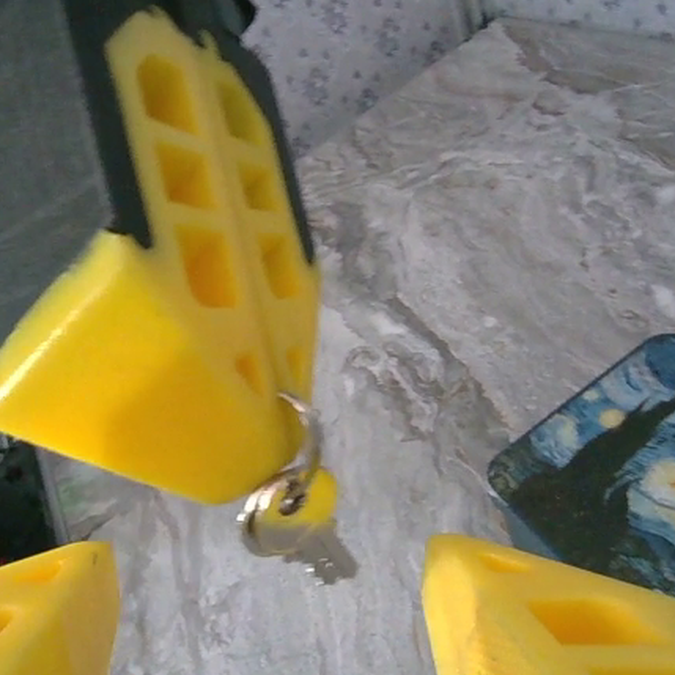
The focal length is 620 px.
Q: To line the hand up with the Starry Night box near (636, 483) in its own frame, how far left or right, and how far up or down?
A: right by 0.165 m / down by 0.108 m
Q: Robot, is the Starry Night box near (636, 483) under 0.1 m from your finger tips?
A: no
